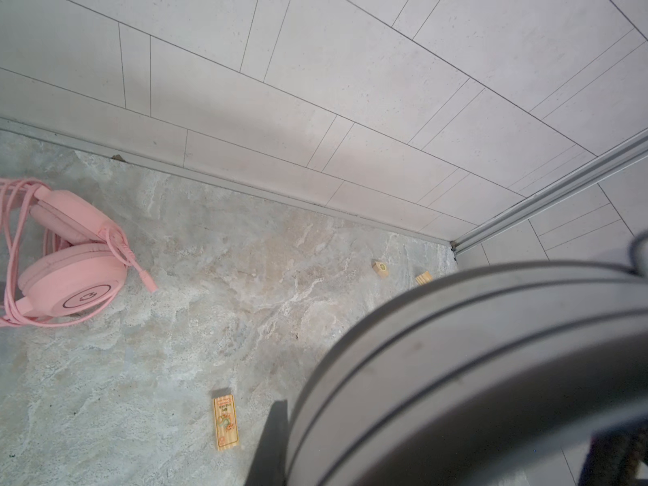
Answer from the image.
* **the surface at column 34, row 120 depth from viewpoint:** 40.6 centimeters
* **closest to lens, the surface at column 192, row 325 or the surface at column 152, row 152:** The surface at column 192, row 325
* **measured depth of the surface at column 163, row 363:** 34.6 centimeters
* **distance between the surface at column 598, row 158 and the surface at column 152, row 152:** 90.8 centimeters
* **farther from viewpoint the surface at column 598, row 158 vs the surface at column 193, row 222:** The surface at column 598, row 158
